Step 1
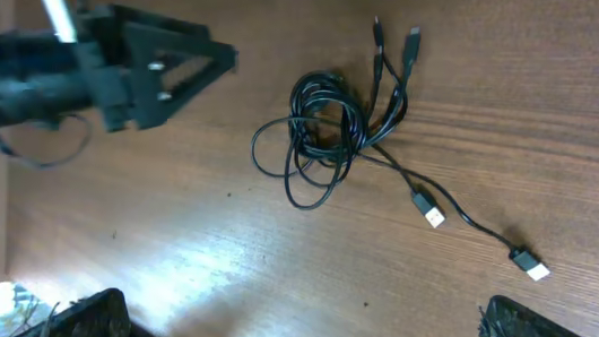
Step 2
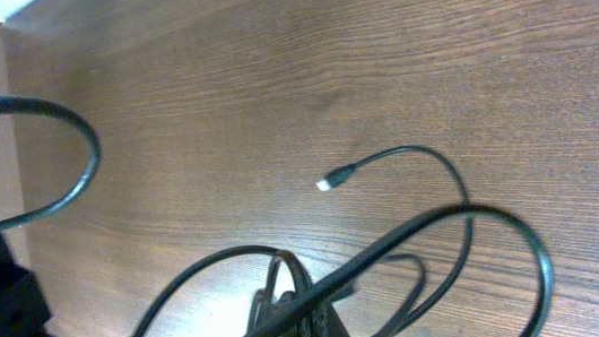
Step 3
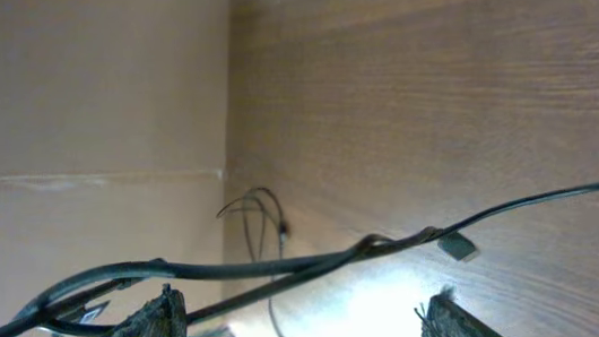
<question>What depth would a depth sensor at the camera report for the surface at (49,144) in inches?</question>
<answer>around 27.6 in</answer>
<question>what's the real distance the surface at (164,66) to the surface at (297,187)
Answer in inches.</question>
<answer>around 16.2 in</answer>
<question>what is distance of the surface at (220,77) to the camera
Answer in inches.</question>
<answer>around 33.3 in</answer>
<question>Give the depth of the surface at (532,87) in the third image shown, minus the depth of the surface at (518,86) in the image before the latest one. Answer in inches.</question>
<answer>1.9 in</answer>
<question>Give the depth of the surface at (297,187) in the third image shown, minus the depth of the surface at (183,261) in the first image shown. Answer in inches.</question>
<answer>5.0 in</answer>
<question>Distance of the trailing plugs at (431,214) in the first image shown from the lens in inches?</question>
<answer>around 11.7 in</answer>
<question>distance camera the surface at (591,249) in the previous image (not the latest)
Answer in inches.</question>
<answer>around 9.0 in</answer>
